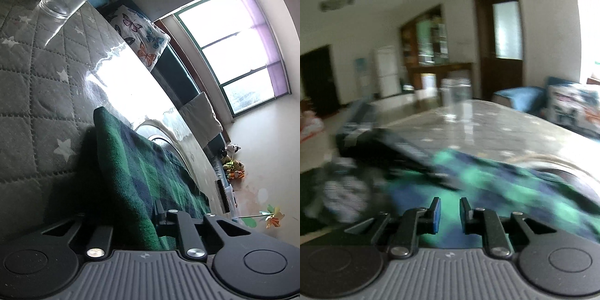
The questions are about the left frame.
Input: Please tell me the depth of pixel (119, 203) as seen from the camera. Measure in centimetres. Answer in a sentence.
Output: Looking through the camera, pixel (119, 203) is about 10 centimetres away.
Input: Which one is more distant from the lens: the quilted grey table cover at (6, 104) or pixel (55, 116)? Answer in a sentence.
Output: For the quilted grey table cover at (6, 104) versus pixel (55, 116), the deeper object is pixel (55, 116).
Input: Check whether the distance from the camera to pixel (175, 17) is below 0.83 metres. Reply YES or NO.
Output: NO.
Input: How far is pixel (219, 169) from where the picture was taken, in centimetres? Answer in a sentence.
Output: The distance between the lens and pixel (219, 169) is 210 centimetres.
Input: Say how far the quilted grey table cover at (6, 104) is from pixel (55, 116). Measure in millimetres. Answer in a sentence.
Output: From the quilted grey table cover at (6, 104) to pixel (55, 116) it is 54 millimetres.
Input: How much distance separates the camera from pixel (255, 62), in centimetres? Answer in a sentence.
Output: Looking through the camera, pixel (255, 62) is about 216 centimetres away.
